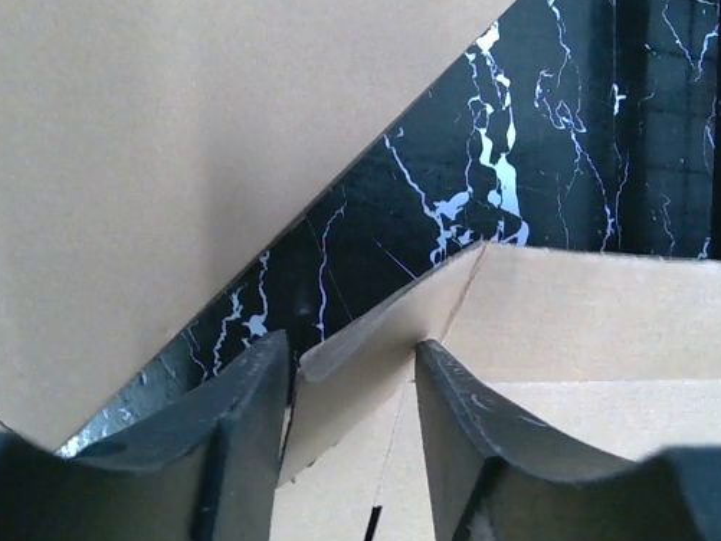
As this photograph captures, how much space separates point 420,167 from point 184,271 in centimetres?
13.2

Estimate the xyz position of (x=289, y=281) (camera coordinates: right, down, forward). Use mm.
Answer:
(-32, 5, 254)

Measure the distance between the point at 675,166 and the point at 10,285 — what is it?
323 mm

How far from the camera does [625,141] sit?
0.302 metres

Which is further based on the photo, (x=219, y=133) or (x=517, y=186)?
(x=517, y=186)

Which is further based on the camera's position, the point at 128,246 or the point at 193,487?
the point at 128,246

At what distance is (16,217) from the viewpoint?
0.550ft

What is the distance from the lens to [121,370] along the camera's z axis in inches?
7.00

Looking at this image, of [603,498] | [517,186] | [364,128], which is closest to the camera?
[603,498]

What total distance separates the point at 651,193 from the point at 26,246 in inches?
11.75

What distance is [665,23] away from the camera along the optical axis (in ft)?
1.011

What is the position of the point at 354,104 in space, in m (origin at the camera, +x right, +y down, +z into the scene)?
(-0.002, -0.058, 0.197)

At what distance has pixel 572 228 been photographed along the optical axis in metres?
0.294

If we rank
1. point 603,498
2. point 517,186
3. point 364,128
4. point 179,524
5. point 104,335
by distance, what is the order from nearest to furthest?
point 603,498, point 179,524, point 104,335, point 364,128, point 517,186

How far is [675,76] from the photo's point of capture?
0.311 metres

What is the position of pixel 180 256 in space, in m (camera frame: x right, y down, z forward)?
(-0.058, -0.004, 0.182)

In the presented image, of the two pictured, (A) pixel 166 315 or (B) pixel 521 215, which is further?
(B) pixel 521 215

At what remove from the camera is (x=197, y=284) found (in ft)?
0.603

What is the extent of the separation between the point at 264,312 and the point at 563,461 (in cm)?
19.3

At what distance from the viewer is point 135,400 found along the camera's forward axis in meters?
0.237

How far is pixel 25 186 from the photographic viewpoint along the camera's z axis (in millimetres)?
168

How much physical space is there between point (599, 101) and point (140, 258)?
24.6 cm

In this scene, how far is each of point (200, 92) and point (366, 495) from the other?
15.1cm
